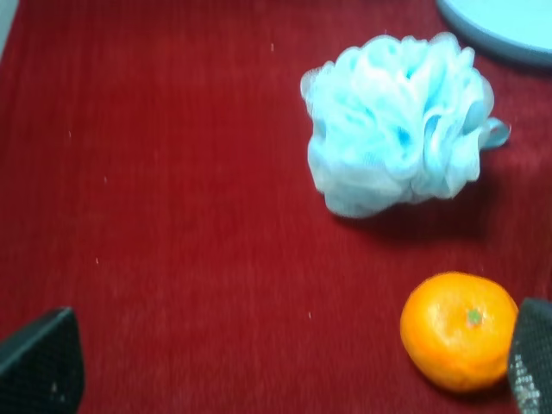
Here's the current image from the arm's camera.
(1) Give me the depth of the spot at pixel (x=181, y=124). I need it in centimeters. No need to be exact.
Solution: 44
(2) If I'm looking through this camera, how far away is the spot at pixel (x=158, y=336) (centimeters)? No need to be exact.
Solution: 35
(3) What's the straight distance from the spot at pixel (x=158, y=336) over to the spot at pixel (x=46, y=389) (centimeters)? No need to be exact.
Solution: 26
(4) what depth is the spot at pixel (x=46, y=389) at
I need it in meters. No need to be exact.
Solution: 0.11
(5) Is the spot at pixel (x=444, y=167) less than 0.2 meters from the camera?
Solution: No.
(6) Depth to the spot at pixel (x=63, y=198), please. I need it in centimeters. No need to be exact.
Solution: 40
